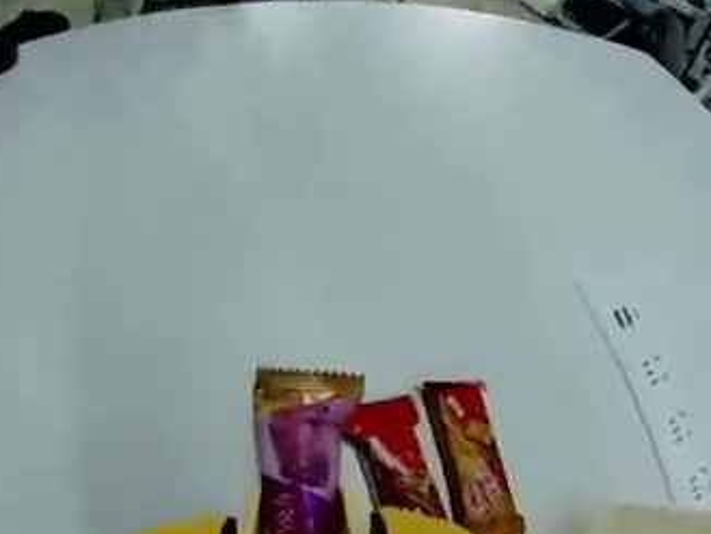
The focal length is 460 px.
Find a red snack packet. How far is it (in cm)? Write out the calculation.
Location: (379, 426)
Endpoints: (364, 471), (423, 455)
Span in pixels = √((423 − 364)² + (471 − 455)²) = 61 px
Real span ≈ 2.6 cm
Depth = focal length × real span ÷ span in pixels = 460 × 2.6 ÷ 61 = 19.6 cm
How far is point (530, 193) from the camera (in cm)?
30.7
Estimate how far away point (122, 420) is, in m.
0.198
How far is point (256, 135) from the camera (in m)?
0.316
